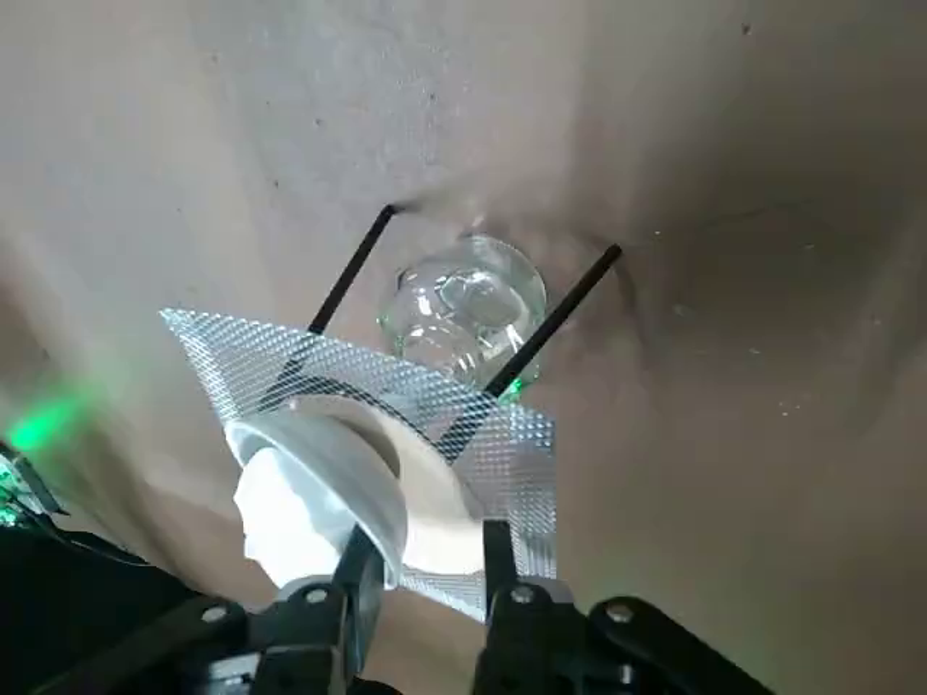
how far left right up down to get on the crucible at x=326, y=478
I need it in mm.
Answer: Left by 27mm; up by 23mm.
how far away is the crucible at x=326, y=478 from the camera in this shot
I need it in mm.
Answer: 142mm.
